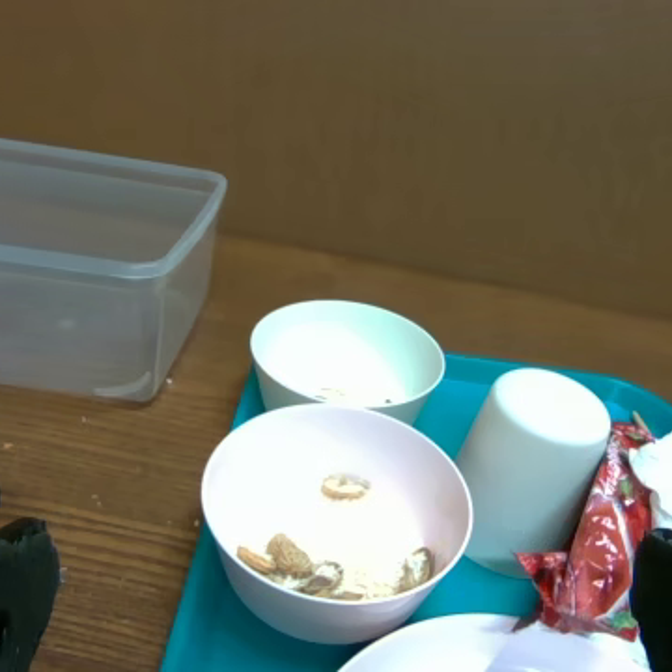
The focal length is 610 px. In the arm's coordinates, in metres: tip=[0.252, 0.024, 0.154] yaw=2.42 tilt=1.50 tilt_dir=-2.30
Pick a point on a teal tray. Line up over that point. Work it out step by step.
Teal tray: at (223, 641)
Spot straight below the gripper: below the picture
Error right in the picture ≈ -0.024 m
Error up in the picture ≈ 0.087 m
Picture right, in the arm's axes = (cos(yaw), sin(yaw)) = (cos(2.42), sin(2.42)) = (-0.751, 0.661)
Picture up, in the arm's axes = (-sin(yaw), cos(yaw)) = (-0.661, -0.751)
Move = error right × picture right + error up × picture up = -0.024 × (-0.751, 0.661) + 0.087 × (-0.661, -0.751) = (-0.039, -0.081) m
Target = tip + move = (0.252, 0.024) + (-0.039, -0.081) = (0.213, -0.057) m
Length of the move = √((-0.039)² + (-0.081)²) = 0.090 m
Lined up already (within 0.02 m)? 0.090 ≥ 0.02, so no
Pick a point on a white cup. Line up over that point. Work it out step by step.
White cup: at (534, 448)
Spot straight below the gripper: below the picture
Error right in the picture ≈ 0.102 m
Error up in the picture ≈ 0.149 m
Picture right, in the arm's axes = (cos(yaw), sin(yaw)) = (cos(2.42), sin(2.42)) = (-0.751, 0.661)
Picture up, in the arm's axes = (-sin(yaw), cos(yaw)) = (-0.661, -0.751)
Move = error right × picture right + error up × picture up = 0.102 × (-0.751, 0.661) + 0.149 × (-0.661, -0.751) = (-0.175, -0.044) m
Target = tip + move = (0.252, 0.024) + (-0.175, -0.044) = (0.077, -0.020) m
Length of the move = √((-0.175)² + (-0.044)²) = 0.180 m
Lined up already (within 0.02 m)? 0.180 ≥ 0.02, so no
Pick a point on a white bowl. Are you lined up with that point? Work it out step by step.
White bowl: at (305, 441)
Spot straight below the gripper: below the picture
Error right in the picture ≈ -0.001 m
Error up in the picture ≈ 0.176 m
Picture right, in the arm's axes = (cos(yaw), sin(yaw)) = (cos(2.42), sin(2.42)) = (-0.751, 0.661)
Picture up, in the arm's axes = (-sin(yaw), cos(yaw)) = (-0.661, -0.751)
Move = error right × picture right + error up × picture up = -0.001 × (-0.751, 0.661) + 0.176 × (-0.661, -0.751) = (-0.116, -0.133) m
Target = tip + move = (0.252, 0.024) + (-0.116, -0.133) = (0.136, -0.109) m
Length of the move = √((-0.116)² + (-0.133)²) = 0.176 m
Lined up (within 0.02 m)? 0.176 ≥ 0.02, so no
